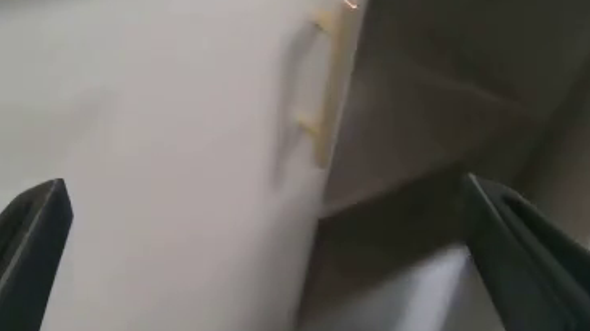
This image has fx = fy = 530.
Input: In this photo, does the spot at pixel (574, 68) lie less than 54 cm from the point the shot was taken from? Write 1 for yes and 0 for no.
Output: 0
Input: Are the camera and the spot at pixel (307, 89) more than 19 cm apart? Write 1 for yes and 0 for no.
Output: 1
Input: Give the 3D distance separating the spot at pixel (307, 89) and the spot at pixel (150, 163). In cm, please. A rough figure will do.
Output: 12
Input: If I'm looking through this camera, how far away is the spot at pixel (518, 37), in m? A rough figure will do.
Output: 0.74
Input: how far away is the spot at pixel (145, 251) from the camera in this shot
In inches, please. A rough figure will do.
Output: 16
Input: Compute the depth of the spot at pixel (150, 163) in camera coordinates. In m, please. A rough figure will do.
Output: 0.33
